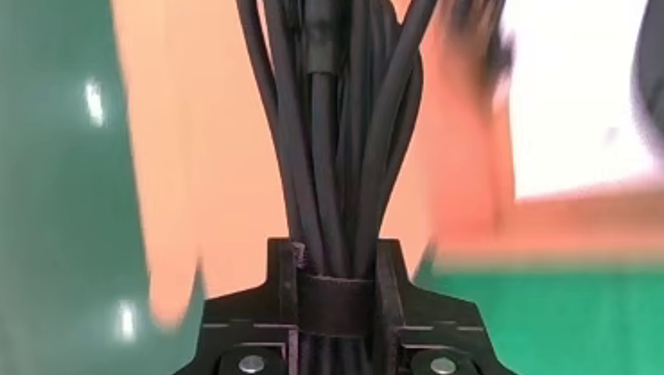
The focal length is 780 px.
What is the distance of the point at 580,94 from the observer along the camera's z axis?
358 millimetres

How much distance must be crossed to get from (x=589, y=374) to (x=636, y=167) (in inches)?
3.94

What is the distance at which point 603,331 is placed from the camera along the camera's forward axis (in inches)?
14.26

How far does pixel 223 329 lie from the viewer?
0.133 metres

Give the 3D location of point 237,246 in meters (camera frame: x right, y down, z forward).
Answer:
(-0.056, 0.035, 0.455)

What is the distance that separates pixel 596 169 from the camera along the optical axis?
355 mm

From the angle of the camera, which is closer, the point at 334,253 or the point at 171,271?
the point at 334,253

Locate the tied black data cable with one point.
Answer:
[329,81]

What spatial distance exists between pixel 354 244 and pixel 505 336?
10.54 inches

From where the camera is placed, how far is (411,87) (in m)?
0.160

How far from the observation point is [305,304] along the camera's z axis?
0.152m

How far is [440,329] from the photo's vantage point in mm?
136

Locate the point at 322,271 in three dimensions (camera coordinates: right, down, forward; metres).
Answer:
(-0.002, 0.017, 0.156)

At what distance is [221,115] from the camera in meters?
0.458

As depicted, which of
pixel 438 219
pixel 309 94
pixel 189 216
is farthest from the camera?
pixel 189 216

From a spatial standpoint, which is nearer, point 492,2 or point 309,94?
point 309,94

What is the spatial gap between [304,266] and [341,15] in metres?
0.049

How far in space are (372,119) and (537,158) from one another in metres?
0.239
